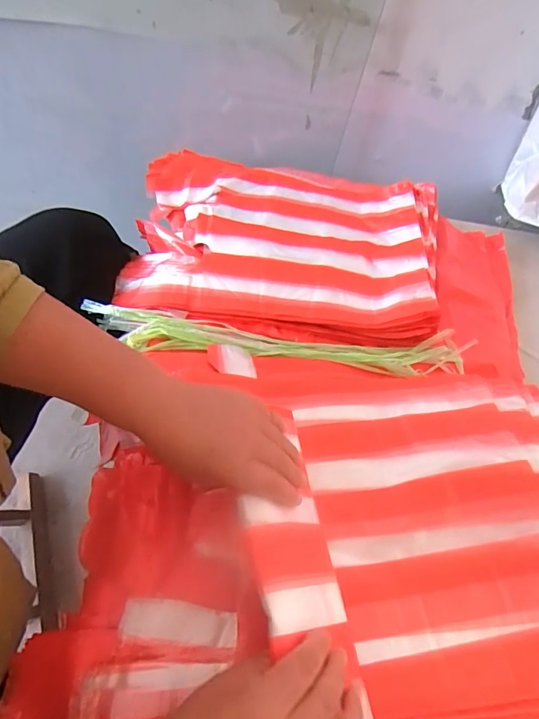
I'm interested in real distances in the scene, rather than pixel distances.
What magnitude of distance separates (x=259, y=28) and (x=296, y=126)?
0.595 ft

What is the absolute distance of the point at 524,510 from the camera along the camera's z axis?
1.374ft

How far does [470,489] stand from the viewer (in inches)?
16.98

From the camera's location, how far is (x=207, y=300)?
564mm

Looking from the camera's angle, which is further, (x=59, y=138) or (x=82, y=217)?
(x=59, y=138)

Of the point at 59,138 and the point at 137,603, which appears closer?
the point at 137,603

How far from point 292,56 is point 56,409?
31.32 inches

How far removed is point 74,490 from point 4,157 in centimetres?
73.0

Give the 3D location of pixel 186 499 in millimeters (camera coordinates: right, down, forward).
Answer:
(-82, 139, 431)

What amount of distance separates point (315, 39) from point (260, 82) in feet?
0.54

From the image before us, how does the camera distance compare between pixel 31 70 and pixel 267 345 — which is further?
pixel 31 70

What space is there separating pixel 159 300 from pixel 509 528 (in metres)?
0.48

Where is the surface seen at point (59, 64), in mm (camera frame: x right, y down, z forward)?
(-360, -510, 707)

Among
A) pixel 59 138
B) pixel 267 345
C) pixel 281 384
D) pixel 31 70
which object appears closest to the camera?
pixel 281 384

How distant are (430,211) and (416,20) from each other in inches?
10.83

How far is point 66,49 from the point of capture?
0.68 meters

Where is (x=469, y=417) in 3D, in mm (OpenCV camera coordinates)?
(228, 65, 476)

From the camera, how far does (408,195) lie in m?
0.67

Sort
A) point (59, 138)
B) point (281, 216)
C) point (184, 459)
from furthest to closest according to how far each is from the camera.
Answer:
point (59, 138), point (281, 216), point (184, 459)

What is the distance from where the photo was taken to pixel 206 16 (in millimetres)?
638

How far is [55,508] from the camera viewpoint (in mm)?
815

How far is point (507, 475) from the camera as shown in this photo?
431 millimetres

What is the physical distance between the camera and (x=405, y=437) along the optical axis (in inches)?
18.52
